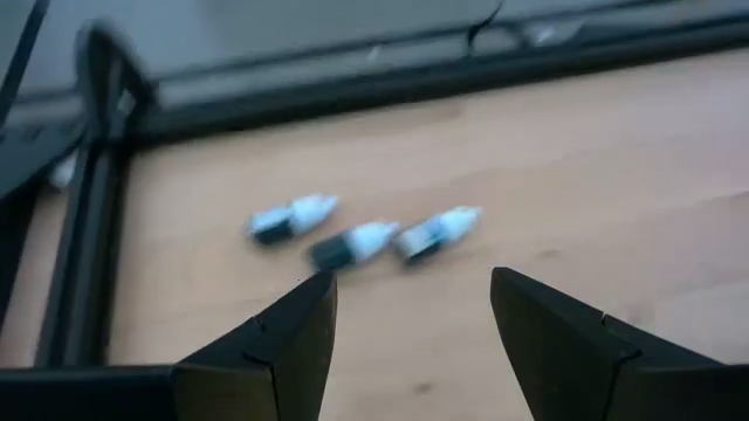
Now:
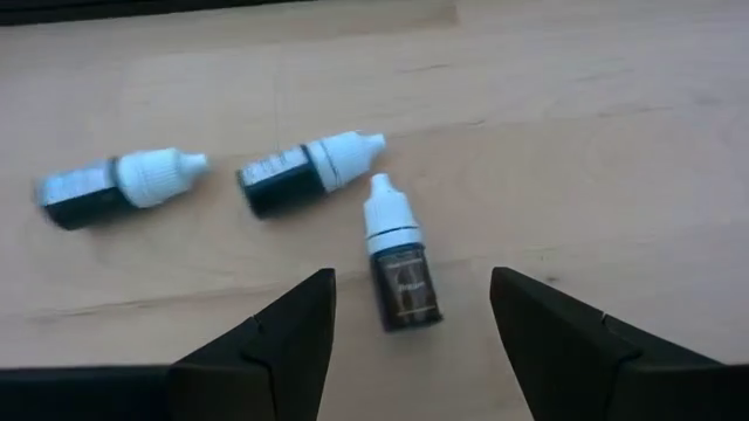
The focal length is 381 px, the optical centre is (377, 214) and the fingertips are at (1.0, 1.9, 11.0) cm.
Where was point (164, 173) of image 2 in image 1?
[314, 211]
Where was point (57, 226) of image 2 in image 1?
[256, 245]
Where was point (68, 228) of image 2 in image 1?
[265, 245]
